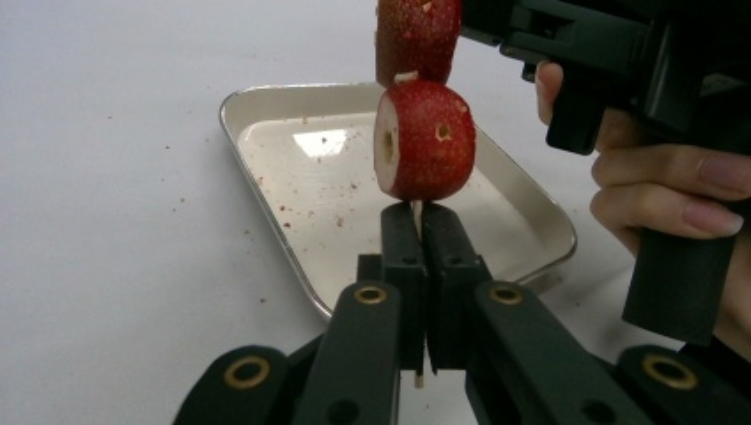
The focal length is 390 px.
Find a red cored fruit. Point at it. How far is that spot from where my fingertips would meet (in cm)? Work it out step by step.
Where the fingertips would meet: at (408, 237), depth ≈ 11.4 cm
Red cored fruit: at (424, 137), depth ≈ 9.0 cm
Forward = object depth - fingertip depth = 9.0 - 11.4 = -2.4 cm
Right of the fingertips ≈ 0.2 cm
Down from the fingertips ≈ -2.5 cm
Total distance = √(forward² + right² + down²) = √((-2.4)² + 0.2² + (-2.5)²) = 3.5 cm
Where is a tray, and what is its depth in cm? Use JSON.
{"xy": [298, 128], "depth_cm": 21.4}
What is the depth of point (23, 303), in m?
0.12
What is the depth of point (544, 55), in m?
0.14
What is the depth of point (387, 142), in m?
0.10
